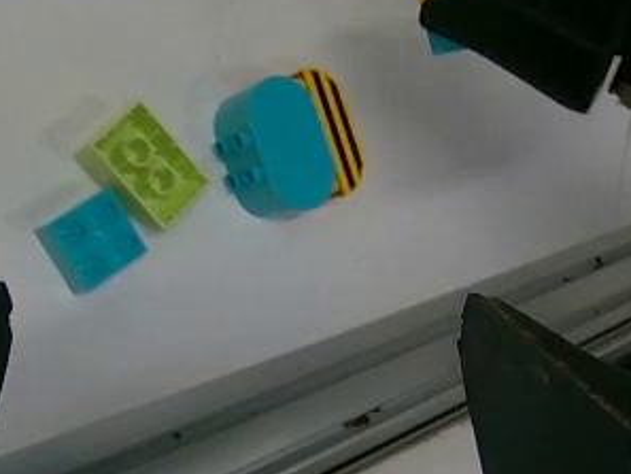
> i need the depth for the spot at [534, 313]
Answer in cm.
52.4 centimetres
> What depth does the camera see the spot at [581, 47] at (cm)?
30.5 centimetres
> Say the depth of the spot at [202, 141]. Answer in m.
0.385 metres
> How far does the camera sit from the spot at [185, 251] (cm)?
37.4 centimetres
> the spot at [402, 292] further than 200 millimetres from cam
yes
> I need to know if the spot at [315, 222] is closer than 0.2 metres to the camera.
no
